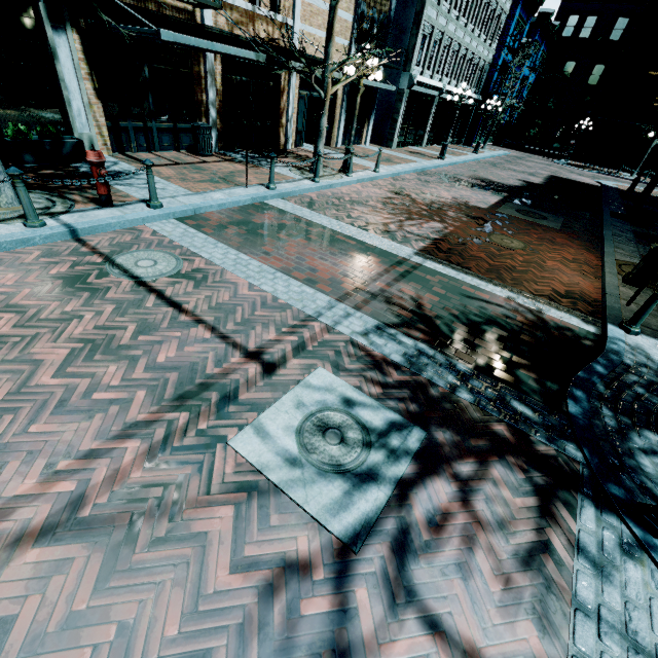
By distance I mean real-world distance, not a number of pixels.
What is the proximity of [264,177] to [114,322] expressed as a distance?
7642 mm

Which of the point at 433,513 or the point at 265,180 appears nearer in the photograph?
the point at 433,513

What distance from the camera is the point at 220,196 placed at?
7.81 meters

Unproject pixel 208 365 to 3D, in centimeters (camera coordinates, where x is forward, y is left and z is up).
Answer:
(356, 131, -40)

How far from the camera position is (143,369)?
3.38 metres

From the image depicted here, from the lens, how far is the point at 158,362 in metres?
3.50

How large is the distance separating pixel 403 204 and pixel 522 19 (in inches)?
1219

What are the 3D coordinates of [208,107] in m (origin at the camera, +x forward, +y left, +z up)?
(11.02, 4.04, 7.42)

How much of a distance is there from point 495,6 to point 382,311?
31.1 metres

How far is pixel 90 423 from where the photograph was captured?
2.82 meters

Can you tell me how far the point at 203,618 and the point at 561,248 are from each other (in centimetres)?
1078

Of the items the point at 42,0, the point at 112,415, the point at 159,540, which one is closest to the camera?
the point at 159,540

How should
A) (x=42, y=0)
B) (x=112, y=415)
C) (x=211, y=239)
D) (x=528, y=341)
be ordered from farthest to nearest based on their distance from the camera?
(x=42, y=0)
(x=211, y=239)
(x=528, y=341)
(x=112, y=415)

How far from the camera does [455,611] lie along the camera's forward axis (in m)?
2.14

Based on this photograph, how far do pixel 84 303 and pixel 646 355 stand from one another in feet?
25.4

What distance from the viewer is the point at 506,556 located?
2449 millimetres

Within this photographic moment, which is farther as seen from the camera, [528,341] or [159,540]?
[528,341]

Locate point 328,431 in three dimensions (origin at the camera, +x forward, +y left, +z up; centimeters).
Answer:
(310, 0, -96)

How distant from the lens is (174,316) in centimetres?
416

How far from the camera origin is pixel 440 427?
335cm

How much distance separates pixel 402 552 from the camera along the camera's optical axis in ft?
7.77

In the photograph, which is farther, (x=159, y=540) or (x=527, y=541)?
(x=527, y=541)

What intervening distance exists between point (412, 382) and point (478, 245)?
19.1 ft
